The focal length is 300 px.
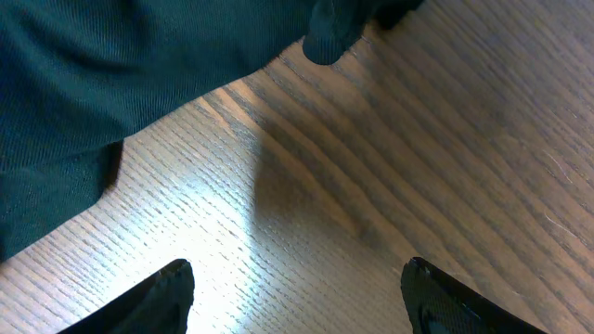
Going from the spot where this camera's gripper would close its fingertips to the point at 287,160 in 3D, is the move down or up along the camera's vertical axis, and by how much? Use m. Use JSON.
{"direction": "up", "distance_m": 0.037}

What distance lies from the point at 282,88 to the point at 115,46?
0.070 meters

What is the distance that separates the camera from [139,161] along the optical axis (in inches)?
5.64

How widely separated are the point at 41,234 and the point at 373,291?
163 mm

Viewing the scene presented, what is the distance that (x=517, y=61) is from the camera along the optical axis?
0.479ft

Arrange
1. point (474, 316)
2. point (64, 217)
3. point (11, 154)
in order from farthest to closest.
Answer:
point (64, 217) → point (11, 154) → point (474, 316)

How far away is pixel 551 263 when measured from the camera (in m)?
0.155

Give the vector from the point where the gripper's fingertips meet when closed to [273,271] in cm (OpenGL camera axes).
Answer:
(-1.2, -1.8, -5.4)

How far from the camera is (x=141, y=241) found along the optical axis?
0.480 feet

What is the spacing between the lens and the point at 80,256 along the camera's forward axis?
0.479 feet

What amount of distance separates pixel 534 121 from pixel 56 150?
0.216m

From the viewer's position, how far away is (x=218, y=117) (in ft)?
0.469

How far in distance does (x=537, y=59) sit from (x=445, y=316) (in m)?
0.142

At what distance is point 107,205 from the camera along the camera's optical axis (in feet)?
0.474

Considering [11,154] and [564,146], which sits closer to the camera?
[11,154]

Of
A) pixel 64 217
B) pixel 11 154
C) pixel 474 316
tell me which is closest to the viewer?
pixel 474 316

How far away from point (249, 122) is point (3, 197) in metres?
0.109

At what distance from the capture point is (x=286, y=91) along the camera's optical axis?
0.143 meters

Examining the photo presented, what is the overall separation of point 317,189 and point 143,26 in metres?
0.103

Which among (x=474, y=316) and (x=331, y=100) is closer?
(x=474, y=316)

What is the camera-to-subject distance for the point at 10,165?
0.366 feet

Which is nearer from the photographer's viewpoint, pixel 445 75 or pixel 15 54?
pixel 15 54

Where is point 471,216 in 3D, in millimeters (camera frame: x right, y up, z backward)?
(87, -25, -151)

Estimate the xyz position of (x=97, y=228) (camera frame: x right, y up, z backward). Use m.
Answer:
(-0.098, -0.030, -0.145)

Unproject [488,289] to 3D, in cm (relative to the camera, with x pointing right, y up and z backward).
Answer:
(9.8, -6.3, -15.4)

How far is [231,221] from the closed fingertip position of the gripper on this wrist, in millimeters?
61

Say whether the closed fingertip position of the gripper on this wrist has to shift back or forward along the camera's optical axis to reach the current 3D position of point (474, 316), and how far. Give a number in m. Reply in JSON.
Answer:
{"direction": "back", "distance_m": 0.034}
